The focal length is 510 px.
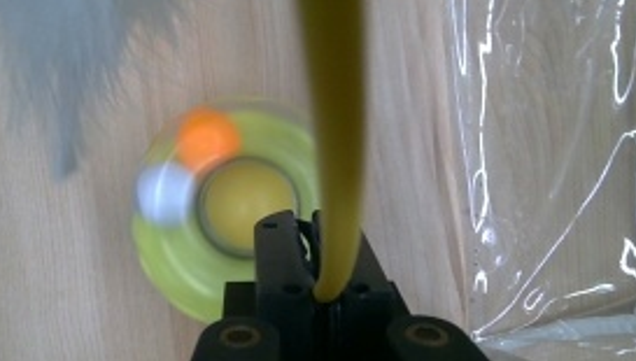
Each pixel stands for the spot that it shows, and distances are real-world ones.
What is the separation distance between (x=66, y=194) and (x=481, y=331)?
0.214m

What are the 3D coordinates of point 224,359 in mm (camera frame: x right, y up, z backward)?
(-12, -24, -65)

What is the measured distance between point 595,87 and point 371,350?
0.252m

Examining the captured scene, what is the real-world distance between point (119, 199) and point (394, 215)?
0.428 feet

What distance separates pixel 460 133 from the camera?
261mm

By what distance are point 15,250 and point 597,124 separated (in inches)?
11.49

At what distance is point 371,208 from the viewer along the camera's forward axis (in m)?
0.250

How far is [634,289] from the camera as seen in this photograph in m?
0.289

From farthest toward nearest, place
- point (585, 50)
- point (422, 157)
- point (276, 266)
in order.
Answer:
1. point (585, 50)
2. point (422, 157)
3. point (276, 266)

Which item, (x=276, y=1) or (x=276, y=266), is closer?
(x=276, y=266)

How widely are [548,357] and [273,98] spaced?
7.90 inches

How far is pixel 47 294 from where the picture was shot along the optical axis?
0.210 meters

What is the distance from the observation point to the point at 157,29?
0.726 ft

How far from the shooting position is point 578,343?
0.285m

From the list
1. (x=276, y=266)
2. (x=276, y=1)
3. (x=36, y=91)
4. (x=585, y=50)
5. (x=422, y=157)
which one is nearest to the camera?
(x=276, y=266)

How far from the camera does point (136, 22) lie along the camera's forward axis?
219 mm

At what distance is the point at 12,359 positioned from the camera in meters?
0.207

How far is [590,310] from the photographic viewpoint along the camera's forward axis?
282 mm

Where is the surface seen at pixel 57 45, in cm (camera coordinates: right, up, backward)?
(-11.2, 5.8, -21.1)

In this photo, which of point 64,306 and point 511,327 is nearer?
point 64,306

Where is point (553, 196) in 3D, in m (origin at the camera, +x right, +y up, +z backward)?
(0.120, -0.009, -0.275)

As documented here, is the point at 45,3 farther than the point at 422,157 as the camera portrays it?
No

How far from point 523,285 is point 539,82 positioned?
0.340 ft
